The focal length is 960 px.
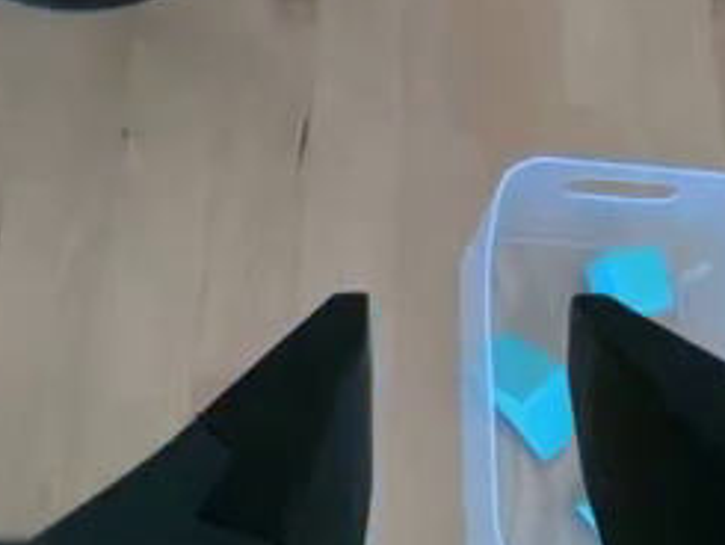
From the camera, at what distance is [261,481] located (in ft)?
0.215

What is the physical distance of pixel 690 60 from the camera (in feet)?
1.815

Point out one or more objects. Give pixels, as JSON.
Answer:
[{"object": "clear tub", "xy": [714, 342]}]

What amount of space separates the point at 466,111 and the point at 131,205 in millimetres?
184

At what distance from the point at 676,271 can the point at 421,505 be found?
0.181 meters

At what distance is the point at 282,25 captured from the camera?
1.669ft

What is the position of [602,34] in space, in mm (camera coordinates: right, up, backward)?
(141, 140, -547)

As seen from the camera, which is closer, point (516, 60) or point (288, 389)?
point (288, 389)

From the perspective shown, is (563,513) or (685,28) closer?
(563,513)

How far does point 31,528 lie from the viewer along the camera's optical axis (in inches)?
16.40

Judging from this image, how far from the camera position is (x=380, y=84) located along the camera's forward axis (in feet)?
1.670

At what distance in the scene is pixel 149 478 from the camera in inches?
2.62

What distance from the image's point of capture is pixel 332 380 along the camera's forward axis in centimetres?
8.2

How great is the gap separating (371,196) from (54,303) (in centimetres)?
16.2

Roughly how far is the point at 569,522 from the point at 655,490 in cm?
40.0

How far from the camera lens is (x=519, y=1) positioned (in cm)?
54.2

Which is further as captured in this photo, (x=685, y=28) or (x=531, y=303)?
(x=685, y=28)

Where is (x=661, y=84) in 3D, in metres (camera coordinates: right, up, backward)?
(0.174, 0.109, -0.544)
